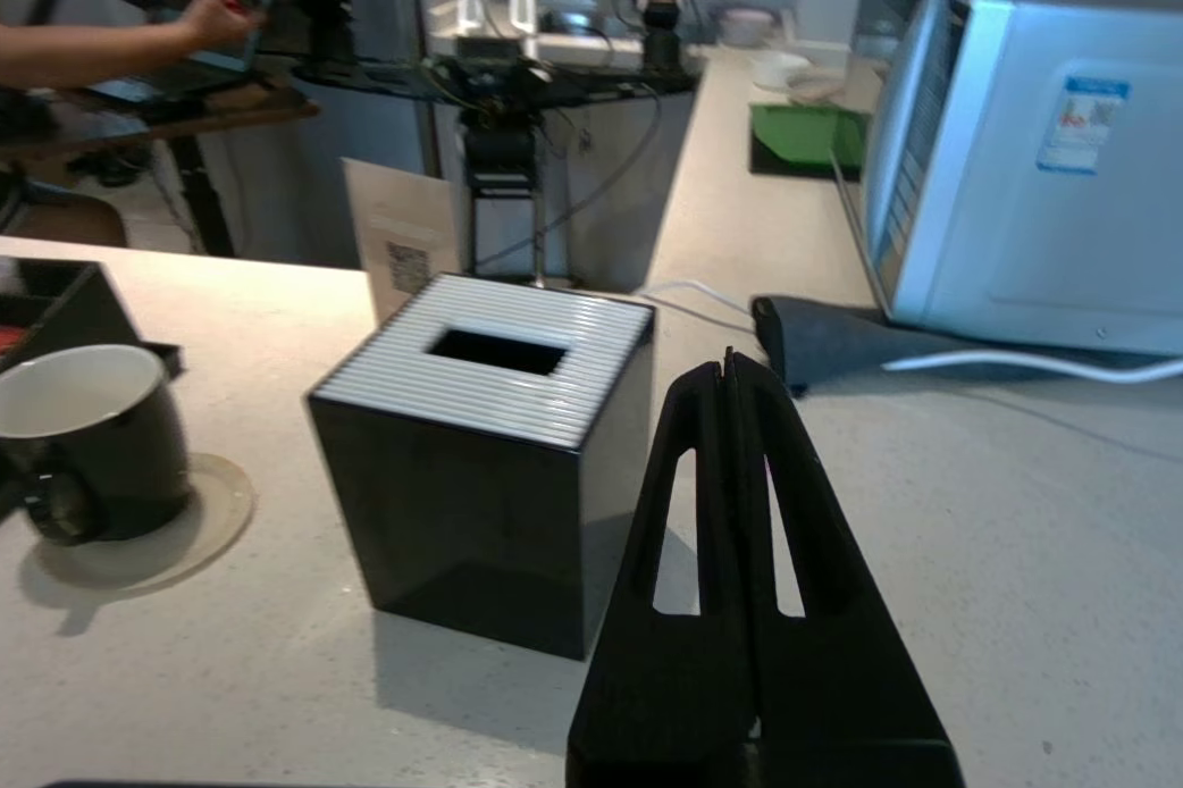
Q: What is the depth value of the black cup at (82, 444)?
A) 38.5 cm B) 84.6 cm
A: A) 38.5 cm
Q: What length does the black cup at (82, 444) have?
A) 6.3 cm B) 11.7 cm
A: B) 11.7 cm
